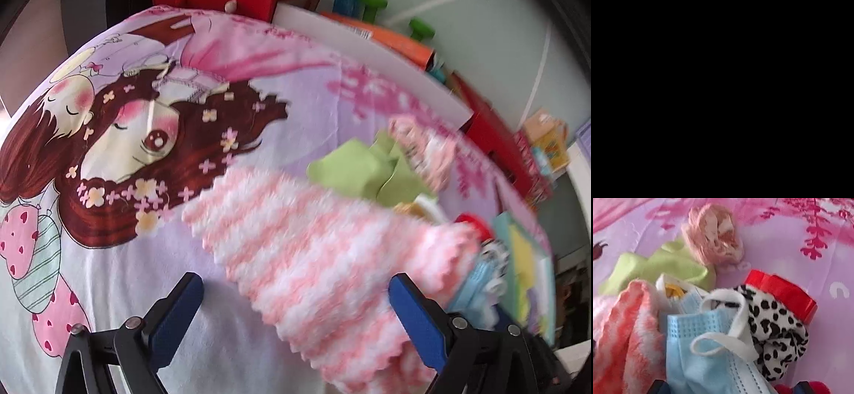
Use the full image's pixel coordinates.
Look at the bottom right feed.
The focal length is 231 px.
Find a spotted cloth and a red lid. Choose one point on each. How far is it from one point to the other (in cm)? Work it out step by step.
Spotted cloth: at (778, 336), depth: about 12.0 cm
Red lid: at (781, 291), depth: about 14.0 cm
Difference across the image: about 2.8 cm
Depth difference = 14.0 - 12.0 = 2.0 cm
Total distance = sqrt(difference across the image^2 + depth difference^2) = sqrt(2.8^2 + 2.0^2) = 3.4 cm
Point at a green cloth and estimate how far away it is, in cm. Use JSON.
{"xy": [665, 268], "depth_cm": 18.5}
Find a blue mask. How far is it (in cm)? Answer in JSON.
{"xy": [714, 370], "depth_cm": 10.8}
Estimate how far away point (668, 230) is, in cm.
25.1
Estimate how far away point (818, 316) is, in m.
0.184
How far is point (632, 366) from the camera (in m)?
0.114
